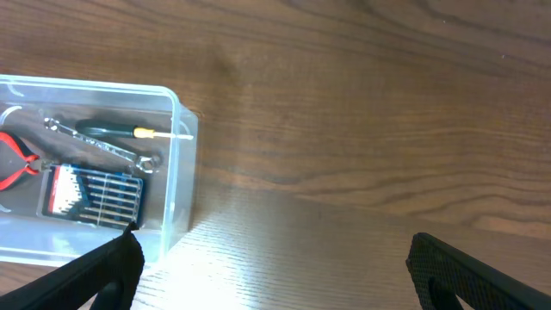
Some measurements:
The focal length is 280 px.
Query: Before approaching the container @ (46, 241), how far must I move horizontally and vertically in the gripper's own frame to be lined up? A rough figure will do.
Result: To line the gripper up with the container @ (46, 241) in its own frame, it should move 29 centimetres left and 18 centimetres down.
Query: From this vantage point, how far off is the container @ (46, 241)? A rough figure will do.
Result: The distance from the camera to the container @ (46, 241) is 36 centimetres.
